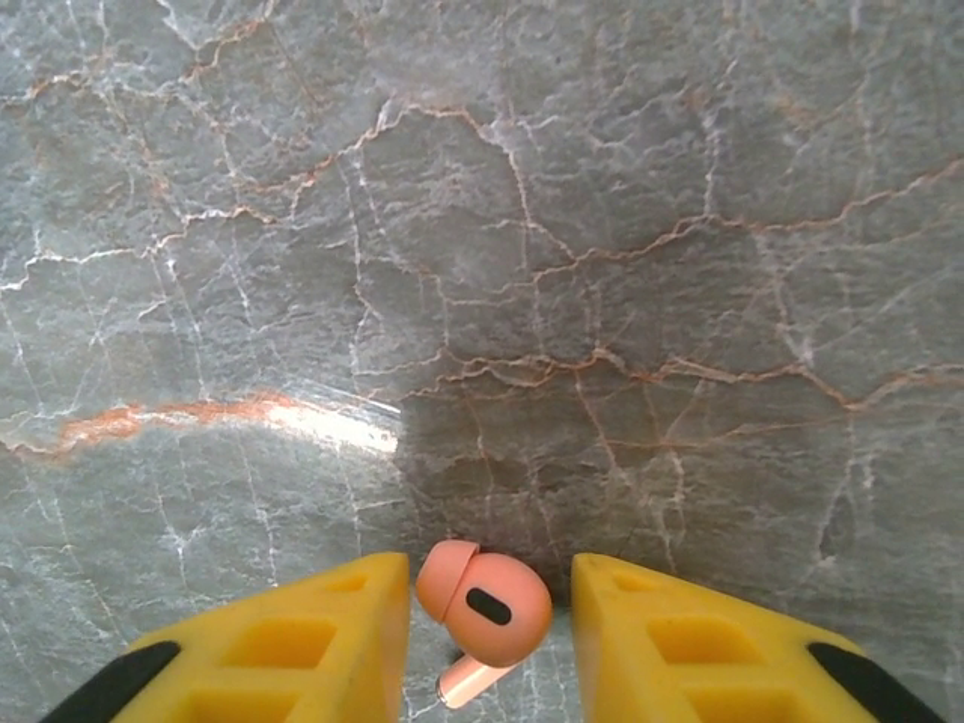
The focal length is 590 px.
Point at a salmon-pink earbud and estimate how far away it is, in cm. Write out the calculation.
Pixel: (490, 598)
Edges: (471, 542), (501, 675)
Apparent size = √((501 - 471)² + (675 - 542)²) = 136 px
Physical size ≈ 1.9 cm
Distance = focal length · physical size / apparent size = 590 · 1.9 / 136 = 8.2 cm
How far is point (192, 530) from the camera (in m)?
0.109
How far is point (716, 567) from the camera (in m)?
0.086
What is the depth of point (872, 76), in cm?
6.5
